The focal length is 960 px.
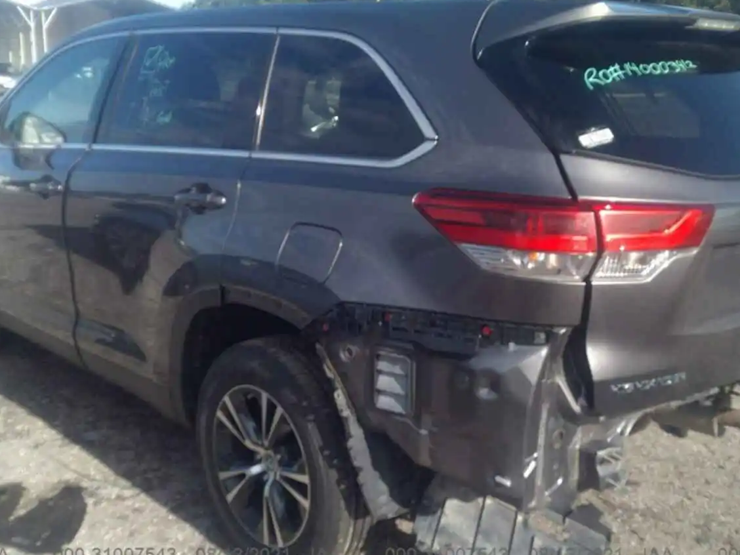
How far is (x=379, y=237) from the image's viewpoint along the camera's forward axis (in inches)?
111

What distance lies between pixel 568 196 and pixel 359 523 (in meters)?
1.32

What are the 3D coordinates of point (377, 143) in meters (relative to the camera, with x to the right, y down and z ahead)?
(0.02, -0.41, 2.98)

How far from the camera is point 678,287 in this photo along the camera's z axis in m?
2.71

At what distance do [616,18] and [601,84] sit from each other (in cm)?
21

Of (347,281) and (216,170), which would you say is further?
(216,170)

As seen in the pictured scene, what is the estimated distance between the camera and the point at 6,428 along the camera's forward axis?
4718 millimetres

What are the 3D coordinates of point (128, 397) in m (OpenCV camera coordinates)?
(-1.29, 0.64, 5.12)

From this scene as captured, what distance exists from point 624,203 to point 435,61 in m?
0.74

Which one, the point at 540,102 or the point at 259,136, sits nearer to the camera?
the point at 540,102

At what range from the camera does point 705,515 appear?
385 centimetres

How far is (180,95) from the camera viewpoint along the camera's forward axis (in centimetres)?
380

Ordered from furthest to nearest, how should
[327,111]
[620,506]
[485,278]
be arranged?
[620,506], [327,111], [485,278]

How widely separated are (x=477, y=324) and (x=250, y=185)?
1035 millimetres

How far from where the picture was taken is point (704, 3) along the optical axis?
2803 centimetres

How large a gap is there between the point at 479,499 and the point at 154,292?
1.50m

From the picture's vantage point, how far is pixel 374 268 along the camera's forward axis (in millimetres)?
2820

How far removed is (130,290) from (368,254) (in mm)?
1374

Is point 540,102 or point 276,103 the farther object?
point 276,103

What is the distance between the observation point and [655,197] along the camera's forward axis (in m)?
2.63

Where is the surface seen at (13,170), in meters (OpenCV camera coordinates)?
(-1.69, -0.50, 4.60)

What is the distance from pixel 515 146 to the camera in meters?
2.66

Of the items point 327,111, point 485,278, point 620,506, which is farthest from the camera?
point 620,506
